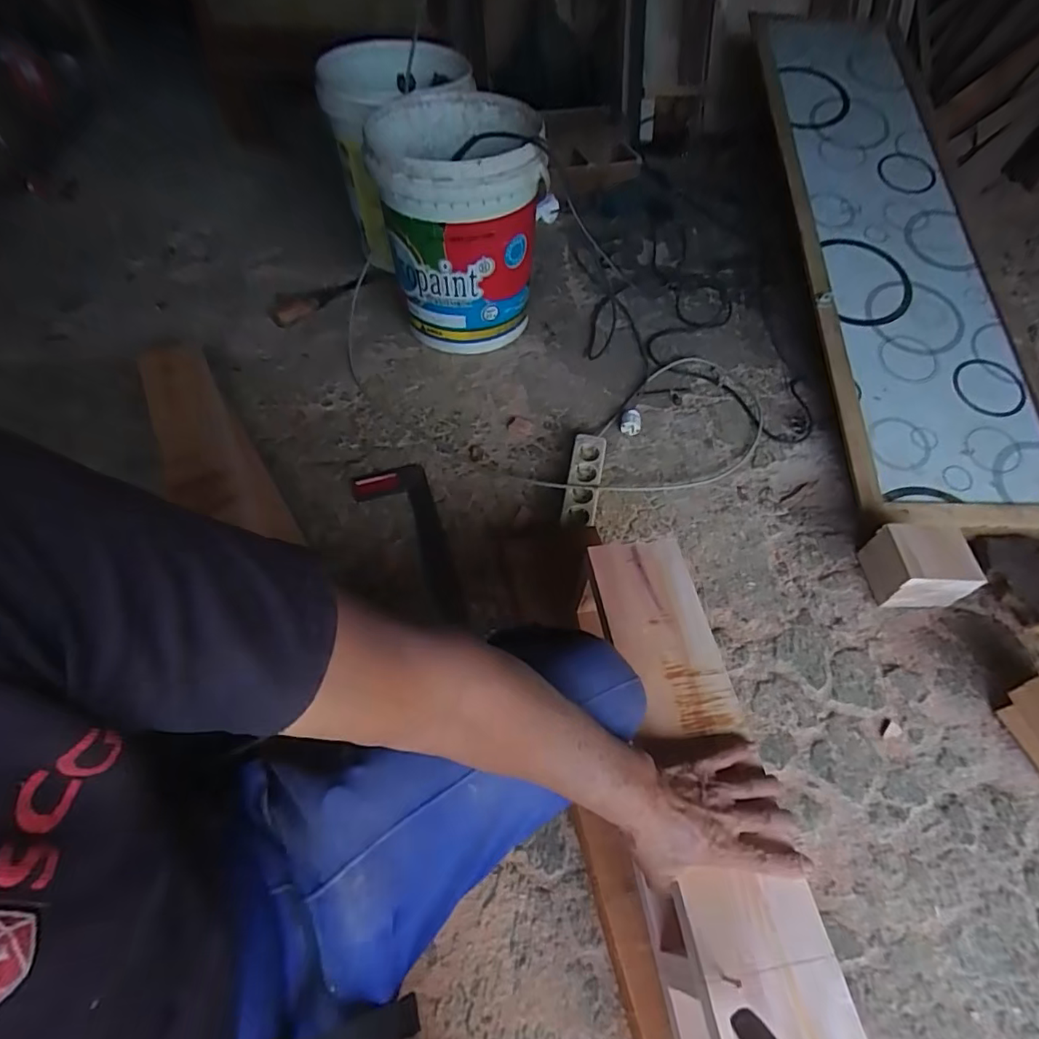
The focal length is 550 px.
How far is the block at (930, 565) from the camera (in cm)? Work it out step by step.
Endpoints: (859, 565), (979, 565)
True span: about 18.4 cm
Span in the image = 979 - 859 = 120 px
Depth = focal length * true span / span in the image = 550 * 18.4 / 120 = 84.3 cm
